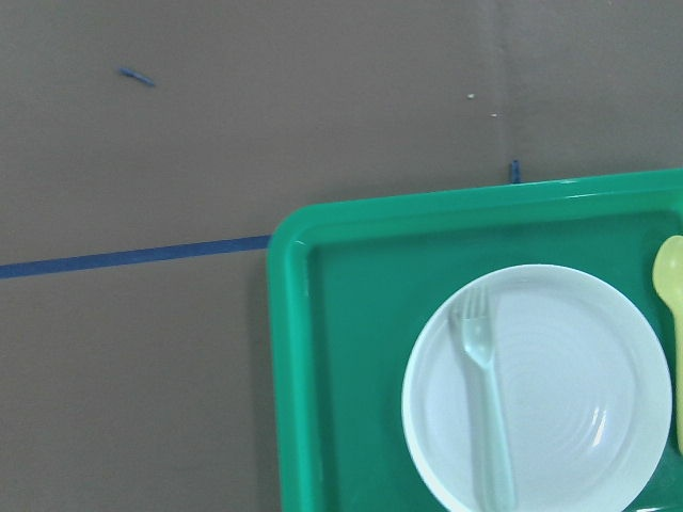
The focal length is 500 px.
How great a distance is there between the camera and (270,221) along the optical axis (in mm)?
331

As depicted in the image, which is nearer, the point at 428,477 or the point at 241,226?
the point at 428,477

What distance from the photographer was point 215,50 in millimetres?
341

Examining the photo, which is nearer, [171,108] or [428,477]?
[428,477]

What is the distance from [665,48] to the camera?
357mm

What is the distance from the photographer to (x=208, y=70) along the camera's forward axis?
1.113ft

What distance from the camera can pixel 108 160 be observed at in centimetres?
33.0

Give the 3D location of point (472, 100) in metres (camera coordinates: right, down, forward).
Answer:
(0.091, -0.110, 0.346)

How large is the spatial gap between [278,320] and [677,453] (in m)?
0.268

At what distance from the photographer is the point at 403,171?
1.113ft

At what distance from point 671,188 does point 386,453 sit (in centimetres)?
24.9

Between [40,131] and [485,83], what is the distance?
1.000 ft

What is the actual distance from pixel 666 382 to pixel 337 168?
251 mm

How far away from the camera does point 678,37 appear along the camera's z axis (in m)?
0.358

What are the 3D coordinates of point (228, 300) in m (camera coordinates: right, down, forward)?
(-0.074, 0.028, 0.325)

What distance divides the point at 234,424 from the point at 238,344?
51 millimetres

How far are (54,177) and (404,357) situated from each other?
0.260 m

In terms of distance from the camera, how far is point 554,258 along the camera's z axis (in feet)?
1.101

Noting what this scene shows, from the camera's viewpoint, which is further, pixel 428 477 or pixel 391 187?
pixel 391 187

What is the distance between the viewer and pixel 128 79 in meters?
0.336

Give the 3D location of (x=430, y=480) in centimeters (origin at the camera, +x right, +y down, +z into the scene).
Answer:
(5.5, 13.6, 30.3)
